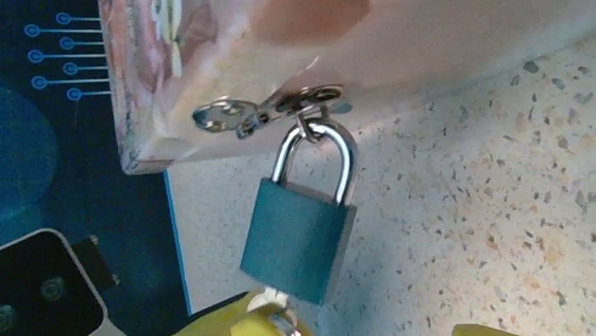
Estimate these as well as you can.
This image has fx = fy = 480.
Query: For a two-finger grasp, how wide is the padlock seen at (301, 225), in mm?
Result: 24 mm
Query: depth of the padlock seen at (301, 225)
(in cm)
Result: 11.1 cm
